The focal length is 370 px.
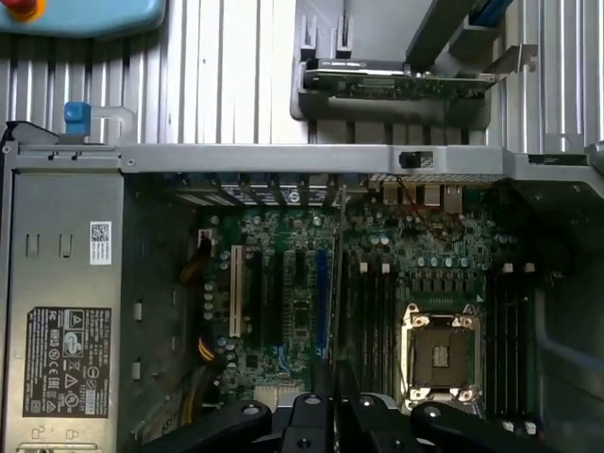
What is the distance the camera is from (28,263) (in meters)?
0.218

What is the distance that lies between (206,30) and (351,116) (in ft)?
0.594

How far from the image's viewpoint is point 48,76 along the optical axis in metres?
0.395

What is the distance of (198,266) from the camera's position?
0.979 feet

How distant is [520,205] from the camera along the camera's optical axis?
0.364 m

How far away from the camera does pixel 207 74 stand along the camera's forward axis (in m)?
0.392

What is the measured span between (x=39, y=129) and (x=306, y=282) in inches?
9.66

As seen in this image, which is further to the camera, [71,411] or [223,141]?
[223,141]

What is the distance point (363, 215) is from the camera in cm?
36.6

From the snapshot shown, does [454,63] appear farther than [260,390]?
Yes

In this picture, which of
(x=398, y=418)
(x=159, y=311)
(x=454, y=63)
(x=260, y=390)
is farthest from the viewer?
(x=454, y=63)

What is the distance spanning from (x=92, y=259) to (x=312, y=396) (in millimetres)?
168

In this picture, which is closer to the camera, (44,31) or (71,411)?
(71,411)

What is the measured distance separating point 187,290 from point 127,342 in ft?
0.369

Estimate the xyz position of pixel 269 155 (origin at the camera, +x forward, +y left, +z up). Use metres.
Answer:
(0.215, 0.018, 0.044)

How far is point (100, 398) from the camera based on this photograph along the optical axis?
0.215 meters

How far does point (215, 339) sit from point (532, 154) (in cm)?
30.2

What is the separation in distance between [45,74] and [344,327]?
412mm

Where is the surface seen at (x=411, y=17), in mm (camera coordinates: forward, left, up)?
(384, -115, 223)

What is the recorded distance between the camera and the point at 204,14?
395 mm

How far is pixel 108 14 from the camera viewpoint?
0.355 meters

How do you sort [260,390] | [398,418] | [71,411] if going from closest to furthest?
[398,418]
[71,411]
[260,390]

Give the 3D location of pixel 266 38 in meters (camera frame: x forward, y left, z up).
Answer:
(0.393, 0.037, 0.205)
